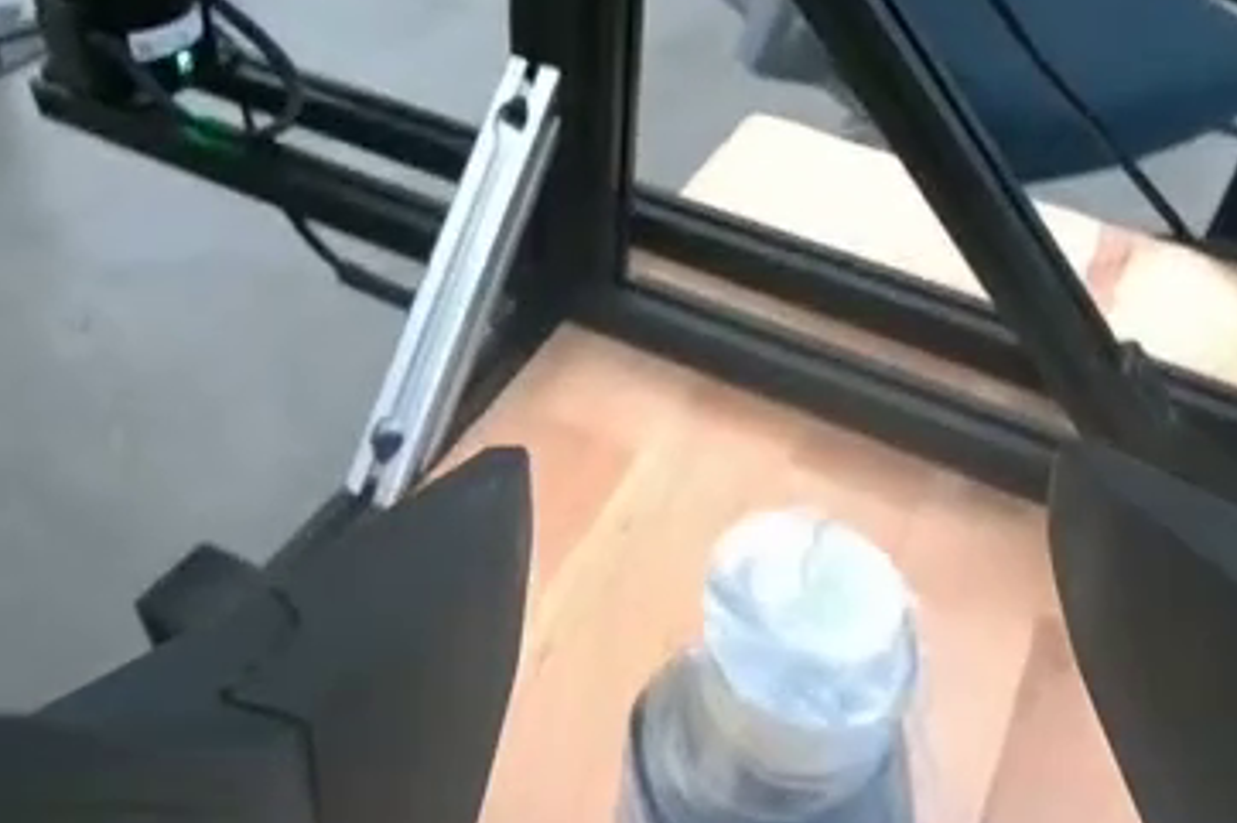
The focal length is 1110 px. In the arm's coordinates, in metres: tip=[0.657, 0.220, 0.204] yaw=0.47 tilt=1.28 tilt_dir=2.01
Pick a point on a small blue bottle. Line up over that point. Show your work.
Small blue bottle: at (763, 739)
Spot straight below the gripper: below the picture
Offset right in the picture ≈ 0.003 m
Offset up in the picture ≈ 0.008 m
Picture right, in the arm's axes = (cos(yaw), sin(yaw)) = (cos(0.47), sin(0.47)) = (0.892, 0.453)
Picture up, in the arm's axes = (-sin(yaw), cos(yaw)) = (-0.453, 0.892)
Move = offset right × picture right + offset up × picture up = 0.003 × (0.892, 0.453) + 0.008 × (-0.453, 0.892) = (-0.001, 0.008) m
New position = tip + move = (0.657, 0.220) + (-0.001, 0.008) = (0.656, 0.228) m
Distance to move = √((-0.001)² + 0.008²) = 0.008 m
Lined up already (within 0.02 m)? 0.008 < 0.02, so yes
